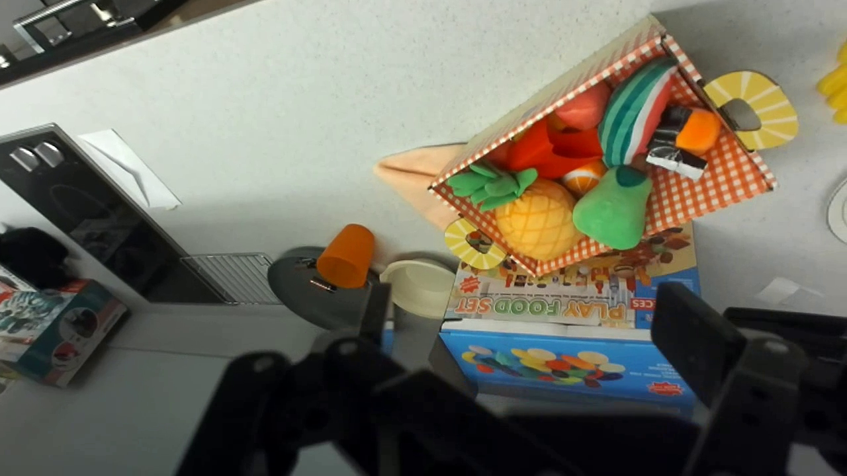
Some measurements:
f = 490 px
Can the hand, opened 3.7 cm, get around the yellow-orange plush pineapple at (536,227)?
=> No
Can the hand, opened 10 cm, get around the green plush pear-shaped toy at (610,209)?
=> Yes
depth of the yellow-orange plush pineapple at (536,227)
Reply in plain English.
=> The yellow-orange plush pineapple at (536,227) appears at a camera distance of 50.9 cm.
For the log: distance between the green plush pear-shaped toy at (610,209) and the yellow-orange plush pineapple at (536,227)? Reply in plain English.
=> Going straight from the green plush pear-shaped toy at (610,209) to the yellow-orange plush pineapple at (536,227) covers 7.6 cm.
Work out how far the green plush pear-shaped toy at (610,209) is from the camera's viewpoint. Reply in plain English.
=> Looking through the camera, the green plush pear-shaped toy at (610,209) is about 46.8 cm away.
